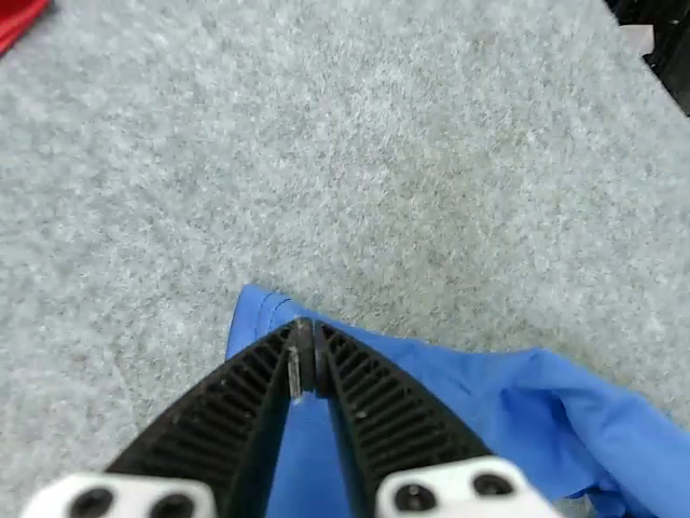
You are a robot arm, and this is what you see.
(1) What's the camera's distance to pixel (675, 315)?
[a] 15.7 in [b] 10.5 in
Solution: b
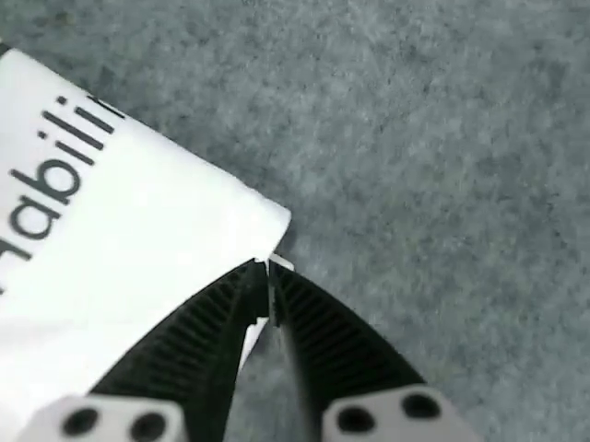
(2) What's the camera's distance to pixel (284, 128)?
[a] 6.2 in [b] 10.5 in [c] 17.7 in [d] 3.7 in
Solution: a
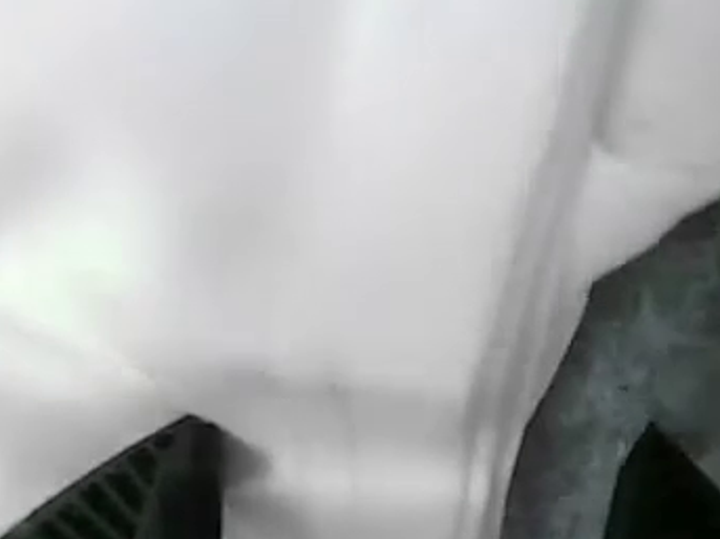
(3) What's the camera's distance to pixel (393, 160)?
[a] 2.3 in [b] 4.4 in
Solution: b
